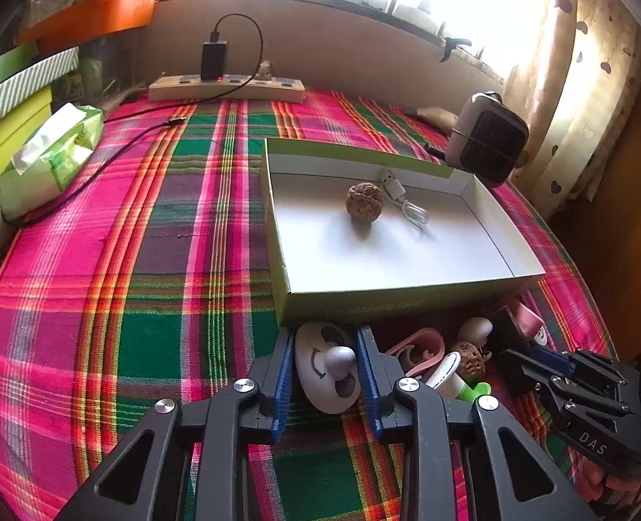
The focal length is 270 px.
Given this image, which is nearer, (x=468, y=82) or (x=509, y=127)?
(x=509, y=127)

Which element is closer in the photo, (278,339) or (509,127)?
(278,339)

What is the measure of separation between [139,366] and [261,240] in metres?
0.108

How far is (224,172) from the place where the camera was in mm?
209

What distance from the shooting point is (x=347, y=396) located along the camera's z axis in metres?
0.106

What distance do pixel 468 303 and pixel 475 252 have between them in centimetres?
7.6

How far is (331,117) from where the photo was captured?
0.356m

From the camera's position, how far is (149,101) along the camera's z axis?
0.977 feet

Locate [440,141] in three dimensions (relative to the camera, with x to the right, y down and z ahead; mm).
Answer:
(229, -229, 436)

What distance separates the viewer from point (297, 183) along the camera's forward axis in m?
0.216

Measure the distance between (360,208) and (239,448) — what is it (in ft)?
0.547

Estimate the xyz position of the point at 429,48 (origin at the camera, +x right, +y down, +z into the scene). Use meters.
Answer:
(0.252, -0.497, 0.435)

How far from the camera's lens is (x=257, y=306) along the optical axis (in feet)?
0.463

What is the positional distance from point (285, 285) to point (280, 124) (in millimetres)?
258

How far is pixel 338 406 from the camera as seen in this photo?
4.10 inches

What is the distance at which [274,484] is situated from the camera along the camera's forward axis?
85 millimetres

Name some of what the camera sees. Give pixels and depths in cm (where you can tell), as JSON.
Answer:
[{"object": "power strip", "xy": [223, 86], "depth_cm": 31.8}, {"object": "tissue pack", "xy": [48, 159]}, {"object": "green box", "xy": [393, 306], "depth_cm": 13.7}]

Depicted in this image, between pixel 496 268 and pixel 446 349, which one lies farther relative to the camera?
pixel 496 268
